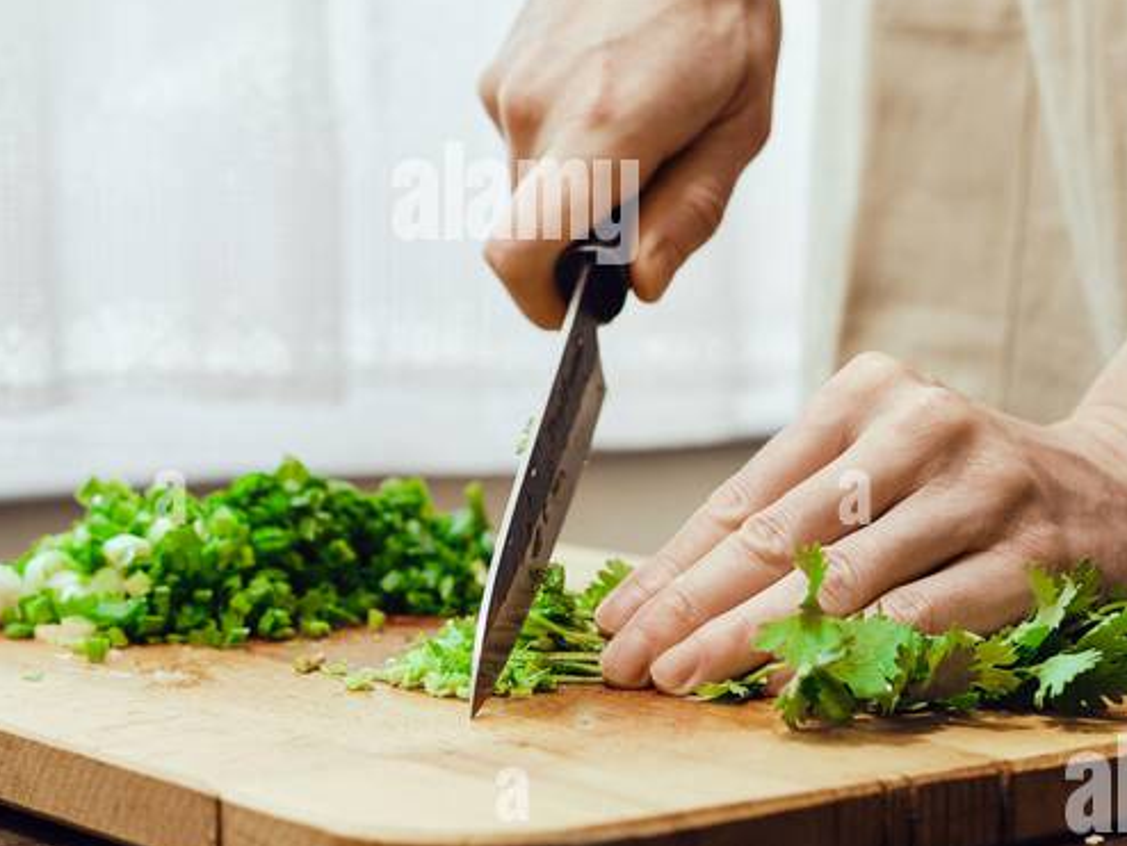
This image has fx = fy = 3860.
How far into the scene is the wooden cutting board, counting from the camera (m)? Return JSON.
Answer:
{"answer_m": 1.06}
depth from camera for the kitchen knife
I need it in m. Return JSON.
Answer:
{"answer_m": 1.18}
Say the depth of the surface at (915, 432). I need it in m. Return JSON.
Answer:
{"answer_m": 1.15}
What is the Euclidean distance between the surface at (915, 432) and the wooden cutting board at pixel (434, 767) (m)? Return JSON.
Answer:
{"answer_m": 0.19}
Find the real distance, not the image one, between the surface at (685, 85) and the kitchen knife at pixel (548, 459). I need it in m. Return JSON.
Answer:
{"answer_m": 0.17}
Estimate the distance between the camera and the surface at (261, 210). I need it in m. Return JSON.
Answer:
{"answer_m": 1.73}
